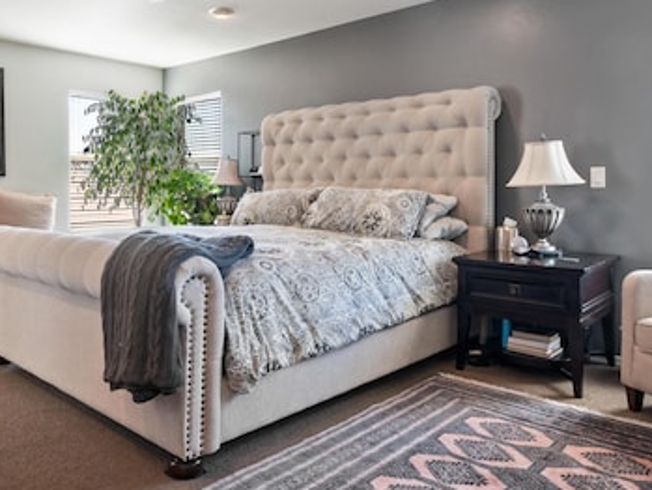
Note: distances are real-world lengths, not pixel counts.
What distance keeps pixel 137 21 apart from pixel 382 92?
2.13 metres

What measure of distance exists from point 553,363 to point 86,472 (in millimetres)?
2382

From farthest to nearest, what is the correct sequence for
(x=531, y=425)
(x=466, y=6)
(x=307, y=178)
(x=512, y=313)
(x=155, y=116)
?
(x=155, y=116)
(x=307, y=178)
(x=466, y=6)
(x=512, y=313)
(x=531, y=425)

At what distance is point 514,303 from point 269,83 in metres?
3.25

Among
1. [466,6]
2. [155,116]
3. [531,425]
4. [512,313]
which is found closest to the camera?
[531,425]

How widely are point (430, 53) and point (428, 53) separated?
2 centimetres

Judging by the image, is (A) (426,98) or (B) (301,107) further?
(B) (301,107)

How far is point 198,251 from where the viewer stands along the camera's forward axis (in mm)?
2068

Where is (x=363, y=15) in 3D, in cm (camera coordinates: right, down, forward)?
(30, -186, 443)

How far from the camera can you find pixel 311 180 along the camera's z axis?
4.68 m

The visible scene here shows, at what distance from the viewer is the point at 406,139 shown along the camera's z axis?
407 centimetres

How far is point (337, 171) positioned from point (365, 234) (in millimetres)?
1069

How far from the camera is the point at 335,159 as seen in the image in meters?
4.50

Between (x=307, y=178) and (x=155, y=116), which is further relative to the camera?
(x=155, y=116)

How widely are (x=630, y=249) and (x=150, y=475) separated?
2.85 m

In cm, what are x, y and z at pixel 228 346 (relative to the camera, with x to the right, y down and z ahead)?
(-37, 37, 215)

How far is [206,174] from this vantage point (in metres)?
6.05

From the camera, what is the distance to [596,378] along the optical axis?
3268 millimetres

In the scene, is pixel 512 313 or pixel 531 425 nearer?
pixel 531 425

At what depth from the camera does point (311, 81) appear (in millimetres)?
4945

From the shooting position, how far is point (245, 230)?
12.5 feet

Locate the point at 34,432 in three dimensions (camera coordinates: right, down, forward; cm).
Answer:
(-125, 79, 248)

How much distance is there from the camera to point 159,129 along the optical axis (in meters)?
5.70
